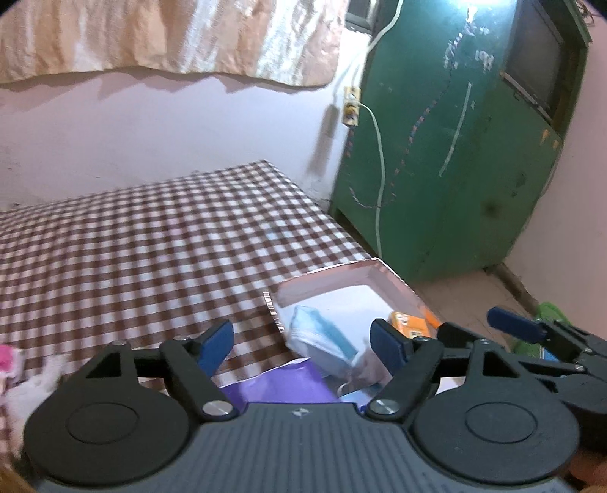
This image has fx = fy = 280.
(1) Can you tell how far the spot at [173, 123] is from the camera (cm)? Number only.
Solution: 84.1
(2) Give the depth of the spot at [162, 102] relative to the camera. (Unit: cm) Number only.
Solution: 77.2
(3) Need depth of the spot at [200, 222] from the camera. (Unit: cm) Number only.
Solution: 45.6
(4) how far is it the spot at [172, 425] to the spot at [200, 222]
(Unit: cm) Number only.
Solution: 44.3
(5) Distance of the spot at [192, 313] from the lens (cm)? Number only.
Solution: 32.2
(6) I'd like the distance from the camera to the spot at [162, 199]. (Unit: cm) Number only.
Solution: 48.3
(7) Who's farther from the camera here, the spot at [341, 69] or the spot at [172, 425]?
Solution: spot at [341, 69]
